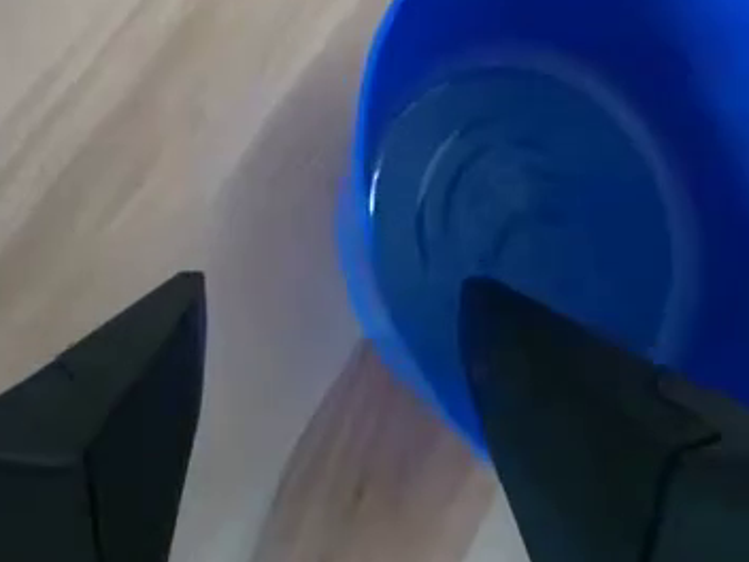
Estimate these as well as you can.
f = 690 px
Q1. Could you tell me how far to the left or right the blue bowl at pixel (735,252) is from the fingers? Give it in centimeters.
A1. Right 9.5 cm

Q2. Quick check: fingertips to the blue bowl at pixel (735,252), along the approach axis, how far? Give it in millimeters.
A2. 49 mm

